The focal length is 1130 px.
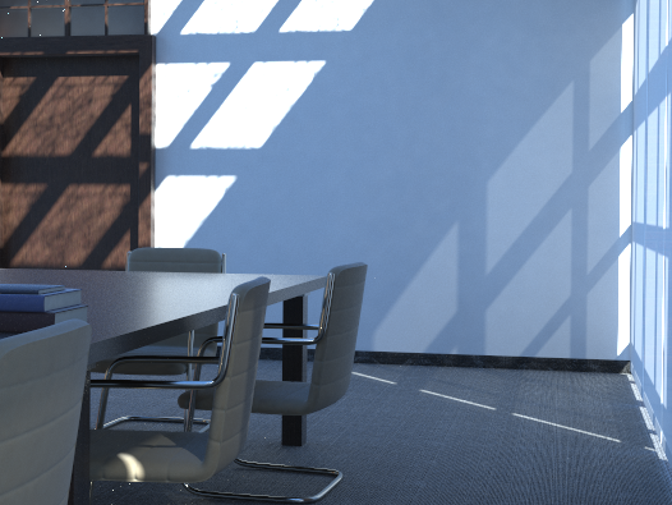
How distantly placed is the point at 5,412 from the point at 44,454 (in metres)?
0.21

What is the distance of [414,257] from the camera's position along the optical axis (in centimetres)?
825

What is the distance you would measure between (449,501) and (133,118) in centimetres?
510

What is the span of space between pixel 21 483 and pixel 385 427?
4.06 meters

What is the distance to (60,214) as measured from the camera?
884cm

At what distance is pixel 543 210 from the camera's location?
8.06 m

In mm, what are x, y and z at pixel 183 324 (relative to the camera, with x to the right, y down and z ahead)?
(-464, 217, 3441)

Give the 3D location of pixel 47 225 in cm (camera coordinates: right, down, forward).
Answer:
(-226, -21, 887)

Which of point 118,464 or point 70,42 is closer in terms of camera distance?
point 118,464

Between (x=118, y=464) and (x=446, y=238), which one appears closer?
(x=118, y=464)

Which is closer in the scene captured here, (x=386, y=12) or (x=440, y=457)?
(x=440, y=457)

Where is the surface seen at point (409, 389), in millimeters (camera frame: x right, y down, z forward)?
(465, 865, 7199)

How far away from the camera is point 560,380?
764cm

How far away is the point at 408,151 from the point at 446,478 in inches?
149

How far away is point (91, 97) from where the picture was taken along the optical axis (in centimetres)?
875

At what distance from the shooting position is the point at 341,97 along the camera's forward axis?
8.31 m

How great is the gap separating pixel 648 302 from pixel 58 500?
4692 mm

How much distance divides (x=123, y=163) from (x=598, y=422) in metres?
4.31

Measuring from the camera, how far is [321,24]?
27.3 ft

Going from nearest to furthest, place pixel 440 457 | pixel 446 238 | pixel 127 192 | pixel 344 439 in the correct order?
pixel 440 457, pixel 344 439, pixel 446 238, pixel 127 192

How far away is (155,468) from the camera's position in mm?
3310

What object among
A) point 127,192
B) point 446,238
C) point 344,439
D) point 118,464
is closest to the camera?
point 118,464

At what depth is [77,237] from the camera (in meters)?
8.83
